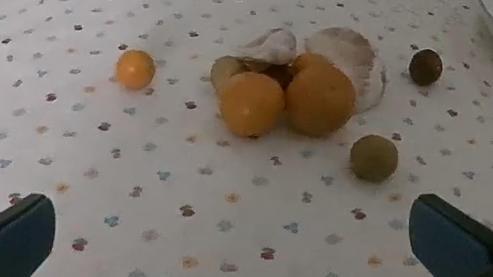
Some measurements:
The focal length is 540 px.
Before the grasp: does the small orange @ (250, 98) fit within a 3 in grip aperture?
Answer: Yes
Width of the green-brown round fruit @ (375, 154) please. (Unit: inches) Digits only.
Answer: 1.1
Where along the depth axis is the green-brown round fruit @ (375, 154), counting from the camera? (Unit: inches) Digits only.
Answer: 11.2
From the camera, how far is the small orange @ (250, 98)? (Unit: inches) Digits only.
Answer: 11.9
